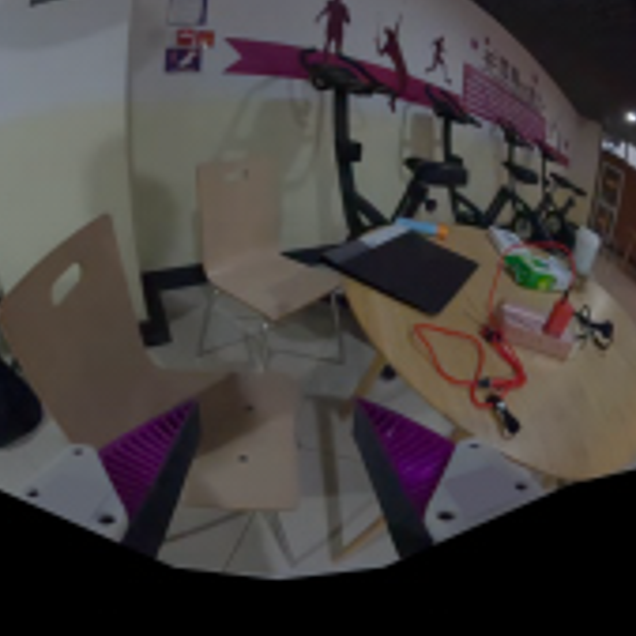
> Tell me whether the spot at pixel 325,543 is closer to the camera than the spot at pixel 257,186.
yes
> At which pixel can you see a wooden chair, and how far away, in centimetres? (Use "skip" if it's out of view.)
84,321, 48 cm
> Which is closest to the camera between the spot at pixel 513,242 and the spot at pixel 201,491?
the spot at pixel 201,491
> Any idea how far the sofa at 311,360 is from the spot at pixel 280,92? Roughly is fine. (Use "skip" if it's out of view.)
skip
